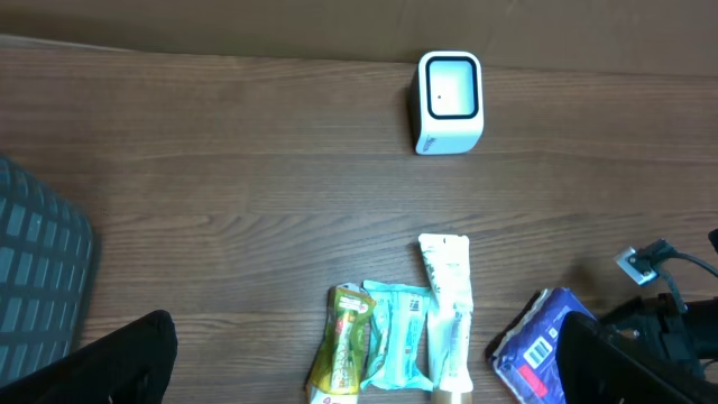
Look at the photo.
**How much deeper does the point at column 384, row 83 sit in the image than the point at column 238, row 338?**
approx. 14 centimeters

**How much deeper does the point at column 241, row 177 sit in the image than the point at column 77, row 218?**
approx. 11 centimeters

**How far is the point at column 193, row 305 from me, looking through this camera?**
approx. 44 centimeters

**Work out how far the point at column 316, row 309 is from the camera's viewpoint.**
approx. 45 centimeters

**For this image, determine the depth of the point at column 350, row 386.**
approx. 40 centimeters

